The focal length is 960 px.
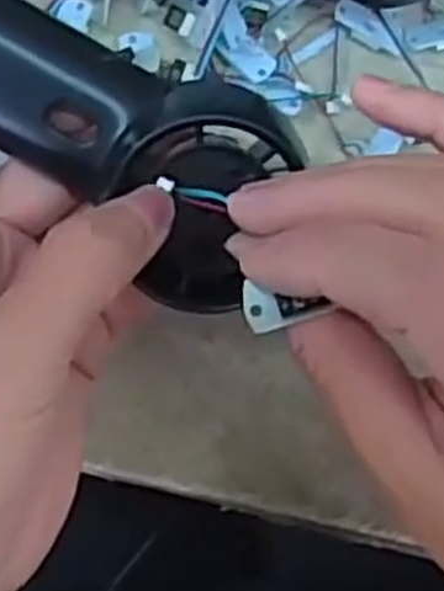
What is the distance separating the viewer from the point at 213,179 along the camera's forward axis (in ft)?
0.85

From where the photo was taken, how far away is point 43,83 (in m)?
0.25

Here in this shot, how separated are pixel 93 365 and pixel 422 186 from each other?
0.13 m

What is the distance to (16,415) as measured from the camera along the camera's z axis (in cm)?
22.7

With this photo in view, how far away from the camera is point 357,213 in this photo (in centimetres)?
21.0

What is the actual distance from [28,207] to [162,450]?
12.0 centimetres

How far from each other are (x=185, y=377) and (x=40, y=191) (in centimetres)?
10.3

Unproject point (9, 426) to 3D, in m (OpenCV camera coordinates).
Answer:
(-0.049, 0.030, 0.227)

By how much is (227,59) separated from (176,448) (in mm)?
143

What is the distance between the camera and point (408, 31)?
35.5 cm

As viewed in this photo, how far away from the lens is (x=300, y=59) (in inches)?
13.79

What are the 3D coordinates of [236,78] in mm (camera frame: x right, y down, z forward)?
(5, -79, 342)

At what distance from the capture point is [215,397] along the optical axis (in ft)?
1.16

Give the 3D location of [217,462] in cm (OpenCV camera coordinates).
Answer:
(-0.2, 6.0, 36.1)

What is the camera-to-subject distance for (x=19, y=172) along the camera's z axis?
10.92 inches

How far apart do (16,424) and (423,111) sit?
0.12 meters

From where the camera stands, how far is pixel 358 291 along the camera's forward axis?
19.8 centimetres

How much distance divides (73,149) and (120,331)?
97 mm
